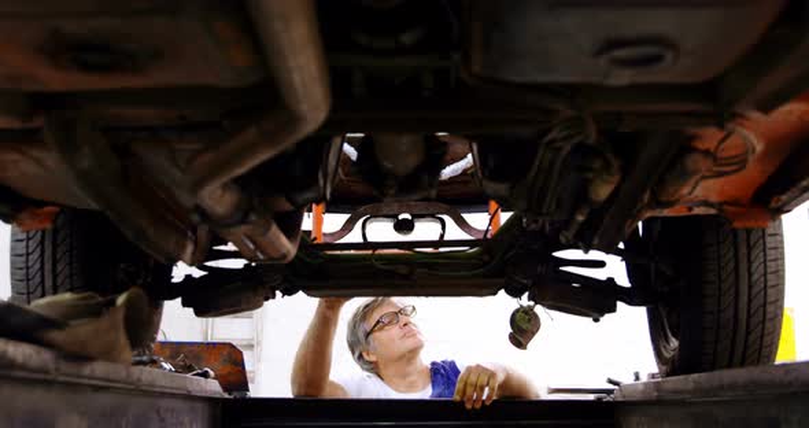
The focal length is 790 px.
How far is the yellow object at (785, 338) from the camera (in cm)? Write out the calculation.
Endpoints: (786, 307), (786, 362)
True span ~ 36.8 cm
Apparent span = 362 - 307 = 55 px
Distance = focal length * true span / apparent span = 790 * 36.8 / 55 = 528.6 cm
